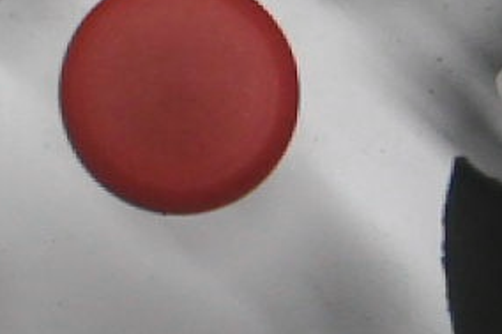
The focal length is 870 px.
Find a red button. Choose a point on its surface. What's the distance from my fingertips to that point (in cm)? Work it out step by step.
Where the fingertips would meet: pixel (152, 296), depth: about 11.6 cm
Red button: pixel (179, 85), depth: about 13.7 cm
Forward = object depth - fingertip depth = 13.7 - 11.6 = 2.1 cm
Right of the fingertips: about 0.4 cm
Down from the fingertips: about -2.7 cm
Total distance = sqrt(forward^2 + right^2 + down^2) = sqrt(2.1^2 + 0.4^2 + (-2.7)^2) = 3.4 cm
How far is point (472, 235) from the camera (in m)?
0.11
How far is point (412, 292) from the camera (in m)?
0.21
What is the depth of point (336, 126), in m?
0.21
